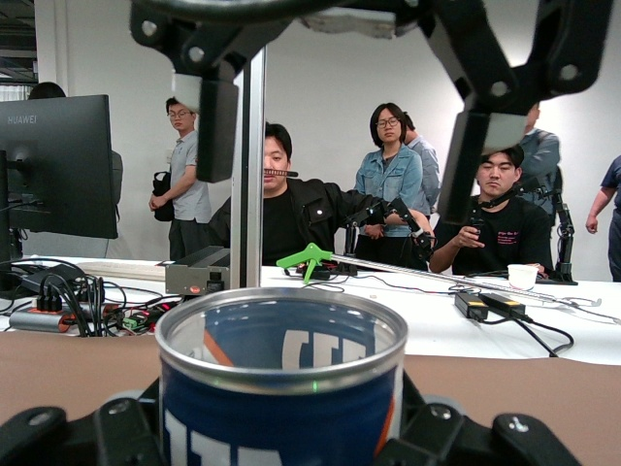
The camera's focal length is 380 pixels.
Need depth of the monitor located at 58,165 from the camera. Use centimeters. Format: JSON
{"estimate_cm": 84.9}
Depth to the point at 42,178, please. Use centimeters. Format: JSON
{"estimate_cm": 87.2}
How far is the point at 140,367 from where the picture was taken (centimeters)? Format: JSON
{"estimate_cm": 51.1}
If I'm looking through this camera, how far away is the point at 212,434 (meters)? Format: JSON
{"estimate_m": 0.085}
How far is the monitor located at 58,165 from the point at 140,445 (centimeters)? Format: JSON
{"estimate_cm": 95.9}
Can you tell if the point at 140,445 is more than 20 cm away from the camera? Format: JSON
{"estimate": false}
